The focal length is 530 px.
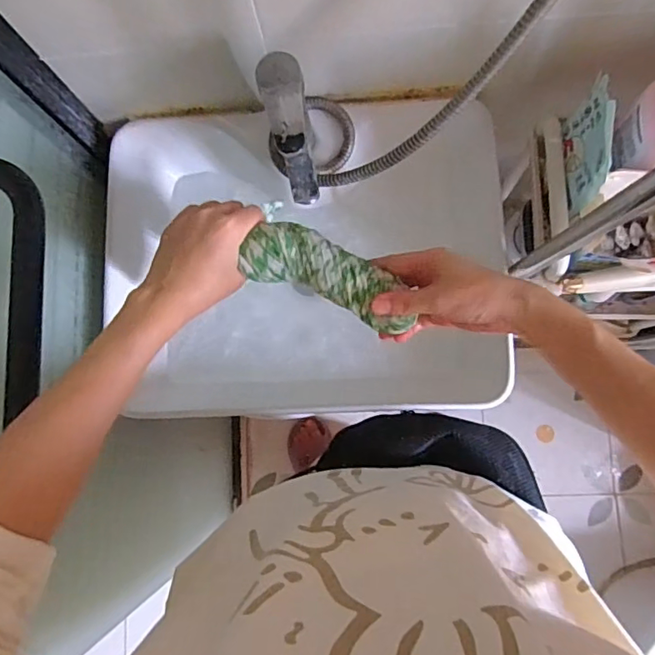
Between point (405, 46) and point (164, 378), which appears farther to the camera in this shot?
point (164, 378)

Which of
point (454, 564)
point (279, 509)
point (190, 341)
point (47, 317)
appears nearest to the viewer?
point (454, 564)

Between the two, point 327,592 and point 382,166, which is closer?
point 327,592

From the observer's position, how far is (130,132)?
2.038ft

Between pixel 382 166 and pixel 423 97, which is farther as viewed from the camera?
pixel 423 97

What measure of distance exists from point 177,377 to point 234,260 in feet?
0.955

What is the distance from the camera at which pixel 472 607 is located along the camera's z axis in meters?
0.269

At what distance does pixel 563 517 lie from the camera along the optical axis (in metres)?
1.154

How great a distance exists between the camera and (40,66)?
1.712ft

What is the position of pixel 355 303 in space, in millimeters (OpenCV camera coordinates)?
(22, -19, 424)

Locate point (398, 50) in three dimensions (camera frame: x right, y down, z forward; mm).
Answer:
(73, -283, 545)

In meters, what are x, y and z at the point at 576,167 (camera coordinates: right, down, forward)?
(0.239, -0.153, 0.512)

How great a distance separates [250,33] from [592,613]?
0.534m

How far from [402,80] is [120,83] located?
0.997ft

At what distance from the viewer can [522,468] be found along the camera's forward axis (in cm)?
52.6

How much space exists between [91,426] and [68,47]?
14.87 inches

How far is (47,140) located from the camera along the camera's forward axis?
0.544m

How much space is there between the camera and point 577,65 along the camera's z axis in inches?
20.89

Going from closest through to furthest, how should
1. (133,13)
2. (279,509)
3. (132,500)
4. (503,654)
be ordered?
(503,654)
(279,509)
(133,13)
(132,500)

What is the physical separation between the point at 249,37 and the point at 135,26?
0.338 ft

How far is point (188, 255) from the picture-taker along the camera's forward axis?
394 mm

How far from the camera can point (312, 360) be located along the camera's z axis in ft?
2.179

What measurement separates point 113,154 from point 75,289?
162mm
